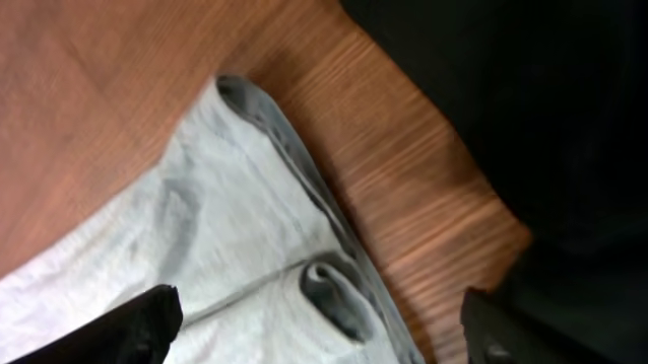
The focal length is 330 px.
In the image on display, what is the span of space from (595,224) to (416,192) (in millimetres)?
58

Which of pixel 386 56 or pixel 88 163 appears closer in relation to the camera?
pixel 386 56

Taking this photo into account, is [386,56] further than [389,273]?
No

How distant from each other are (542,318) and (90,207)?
244 millimetres

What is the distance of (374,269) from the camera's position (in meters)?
0.15

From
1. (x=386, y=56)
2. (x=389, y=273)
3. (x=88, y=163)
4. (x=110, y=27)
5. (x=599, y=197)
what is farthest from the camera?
(x=88, y=163)

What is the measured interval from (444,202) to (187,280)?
146 mm

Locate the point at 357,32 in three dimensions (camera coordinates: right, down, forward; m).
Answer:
(0.013, -0.059, 0.131)

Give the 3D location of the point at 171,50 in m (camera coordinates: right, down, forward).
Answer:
(-0.075, -0.065, 0.160)

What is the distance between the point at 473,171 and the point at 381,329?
0.249 ft

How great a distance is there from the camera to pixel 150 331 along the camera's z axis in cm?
7.9

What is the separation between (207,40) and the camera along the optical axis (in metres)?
0.15

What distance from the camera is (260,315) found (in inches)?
6.56

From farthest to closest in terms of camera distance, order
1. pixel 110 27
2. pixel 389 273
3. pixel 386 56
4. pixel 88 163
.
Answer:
1. pixel 88 163
2. pixel 110 27
3. pixel 389 273
4. pixel 386 56

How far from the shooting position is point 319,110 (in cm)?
14.3

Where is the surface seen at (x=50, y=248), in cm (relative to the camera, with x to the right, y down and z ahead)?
(-19.4, 4.7, 22.9)

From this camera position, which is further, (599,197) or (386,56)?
(386,56)

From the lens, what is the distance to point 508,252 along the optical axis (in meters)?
0.13

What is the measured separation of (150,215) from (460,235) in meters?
0.16

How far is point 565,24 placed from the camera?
0.311 ft

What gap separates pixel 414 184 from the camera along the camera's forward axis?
137 mm

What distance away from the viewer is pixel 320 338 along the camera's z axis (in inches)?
5.63

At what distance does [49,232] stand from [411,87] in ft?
0.84
